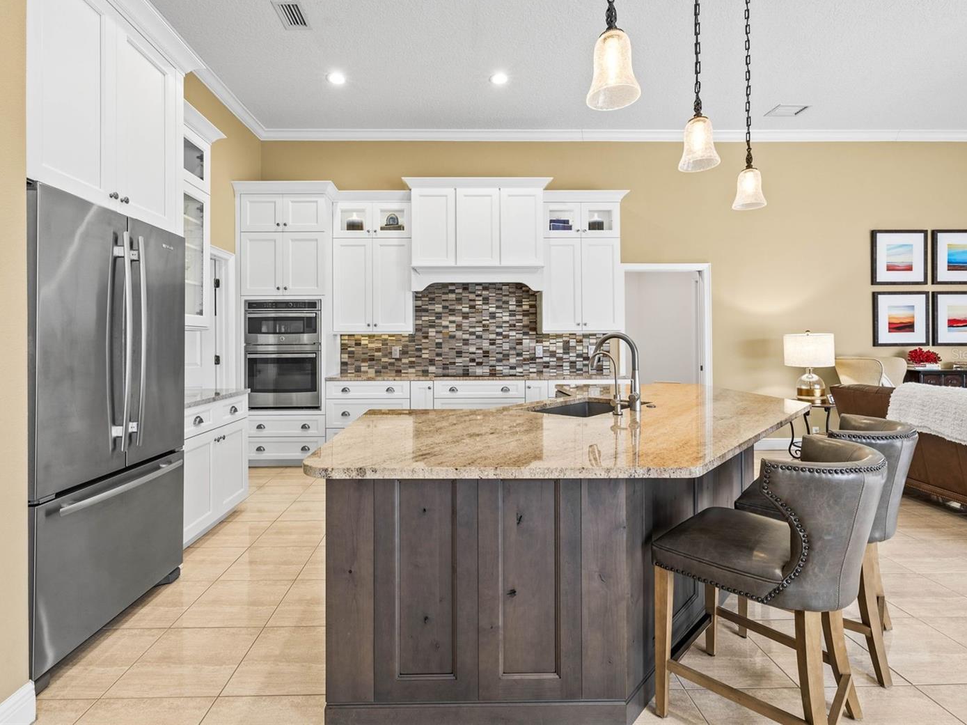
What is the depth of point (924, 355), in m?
5.516
